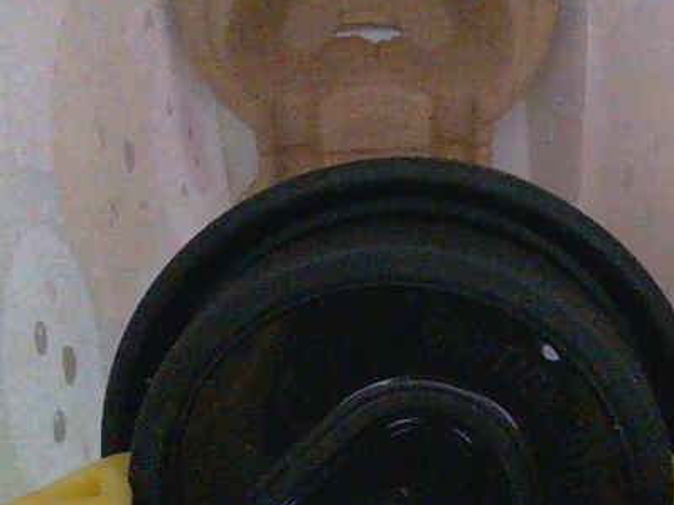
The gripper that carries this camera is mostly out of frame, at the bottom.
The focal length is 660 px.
Operator: What offset, measured in the gripper's frame, separates the fingertips from the takeout coffee at (405, 440)?
Robot: Left 0.1 centimeters, up 1.8 centimeters, back 0.8 centimeters
Operator: How much distance separates the camera from the round black lid at (405, 339)?
Robot: 7.8 centimeters
Operator: What lateral offset do the fingertips have to make up to be aligned with the round black lid at (405, 339)?
Robot: Left 0.1 centimeters
